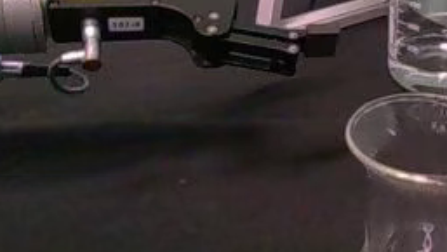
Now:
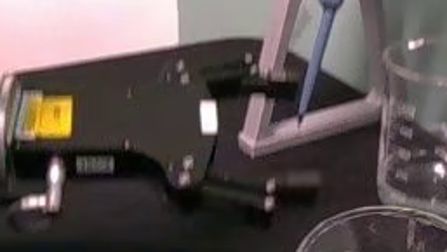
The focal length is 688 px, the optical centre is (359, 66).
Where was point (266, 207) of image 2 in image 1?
[291, 51]
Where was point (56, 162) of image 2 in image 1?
[90, 22]
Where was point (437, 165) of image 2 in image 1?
[444, 44]
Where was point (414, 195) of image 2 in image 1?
[426, 69]
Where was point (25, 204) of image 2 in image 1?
[64, 57]
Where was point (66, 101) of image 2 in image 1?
out of view
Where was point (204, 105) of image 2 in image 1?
out of view
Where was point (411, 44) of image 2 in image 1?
out of view
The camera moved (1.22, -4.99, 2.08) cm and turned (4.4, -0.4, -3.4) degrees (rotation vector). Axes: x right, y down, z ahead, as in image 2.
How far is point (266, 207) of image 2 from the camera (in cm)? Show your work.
In image 1: (291, 51)
Lens distortion: small
Corrected for the turn = (291, 51) rotated by (-4.4, 0.4, 3.4) degrees = (295, 100)
Parallax in y = 100 - 207 = -107 px
Pixels from centre = 100 - 66 = 34 px
Depth = (focal length · move down - pixels from centre · move ahead) / parallax = (688 · (-4.99) - 34 · 2.08) / (-107) = (-3433.12 - 70.72) / (-107) = -3503.84 / (-107) = 32.7 cm
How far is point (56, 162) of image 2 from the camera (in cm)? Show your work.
In image 1: (90, 22)
Lens distortion: small
Corrected for the turn = (90, 22) rotated by (-4.4, 0.4, 3.4) degrees = (98, 59)
Parallax in y = 59 - 162 = -103 px
Pixels from centre = 59 - 66 = -7 px
Depth = (focal length · move down - pixels from centre · move ahead) / parallax = (688 · (-4.99) - (-7) · 2.08) / (-103) = (-3433.12 - (-14.56)) / (-103) = -3418.56 / (-103) = 33.2 cm
